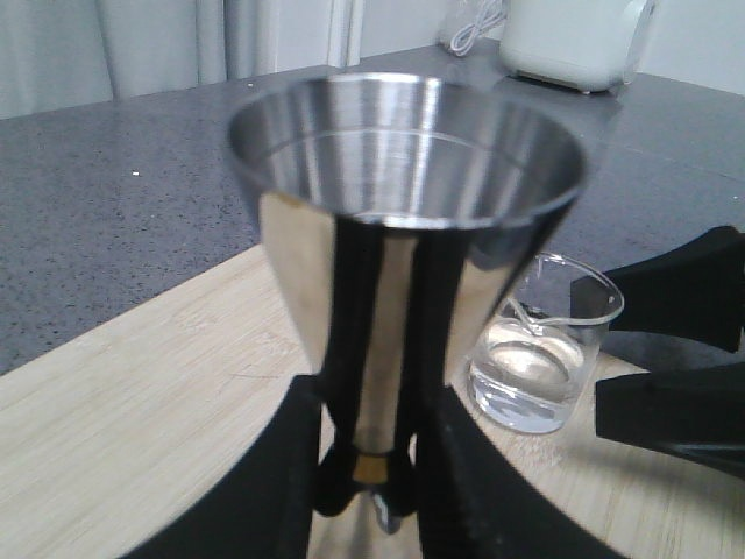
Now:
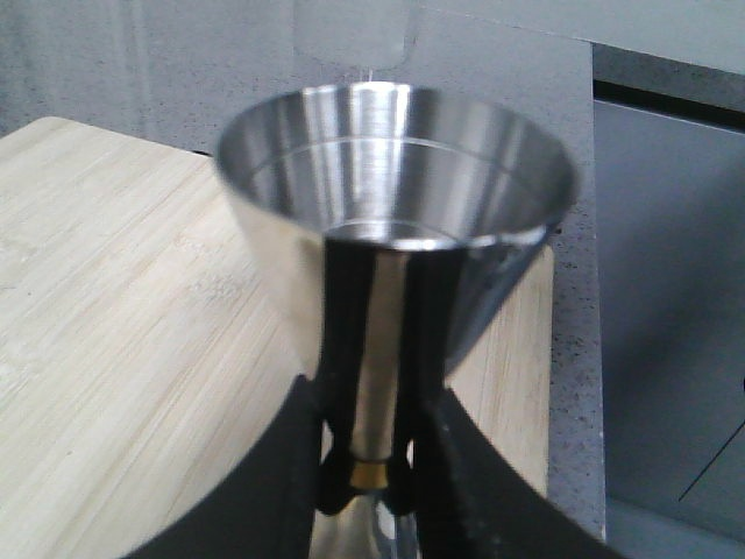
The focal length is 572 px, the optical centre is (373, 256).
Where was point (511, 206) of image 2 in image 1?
moved
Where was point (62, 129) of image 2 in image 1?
hidden
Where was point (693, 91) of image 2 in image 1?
out of view
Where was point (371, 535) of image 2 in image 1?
moved
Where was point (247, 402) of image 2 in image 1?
hidden
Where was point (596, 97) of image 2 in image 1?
out of view
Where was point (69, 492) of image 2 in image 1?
out of view
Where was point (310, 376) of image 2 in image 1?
on the gripper
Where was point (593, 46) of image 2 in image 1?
out of view
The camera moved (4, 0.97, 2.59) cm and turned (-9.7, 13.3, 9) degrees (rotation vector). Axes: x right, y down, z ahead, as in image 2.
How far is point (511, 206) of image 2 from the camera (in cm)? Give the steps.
Match in image 1: it moved, so can't triangulate
Depth ≈ 11.5 cm
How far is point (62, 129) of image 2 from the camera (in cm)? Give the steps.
Match in image 1: hidden, so can't triangulate
Depth ≈ 30.3 cm
